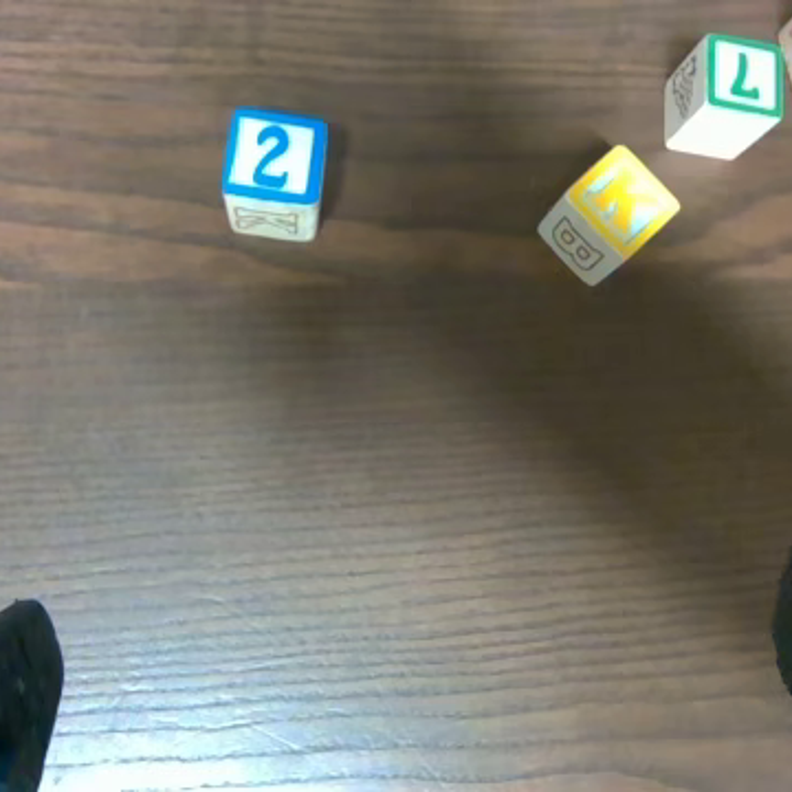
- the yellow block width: 30 mm
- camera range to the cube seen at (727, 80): 252 mm
